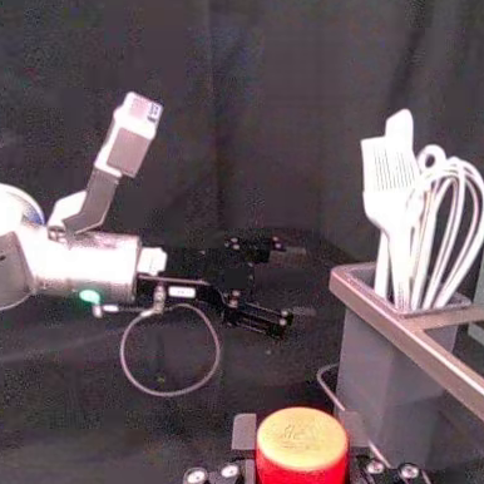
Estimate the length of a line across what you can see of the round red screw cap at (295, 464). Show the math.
Physical size ≈ 2.4 cm
Edges: (256, 464), (347, 464)
Apparent size = 347 − 256 = 91 px
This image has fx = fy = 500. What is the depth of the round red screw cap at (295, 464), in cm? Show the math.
Depth = focal length × physical size ÷ apparent size = 500 × 2.4 ÷ 91 = 13.2 cm
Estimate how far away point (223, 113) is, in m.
0.809
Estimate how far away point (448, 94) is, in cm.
85.4
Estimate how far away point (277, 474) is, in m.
0.124
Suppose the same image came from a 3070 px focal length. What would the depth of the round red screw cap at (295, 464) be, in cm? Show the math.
Depth = focal length × physical size ÷ apparent size = 3070 × 2.4 ÷ 91 = 81.0 cm
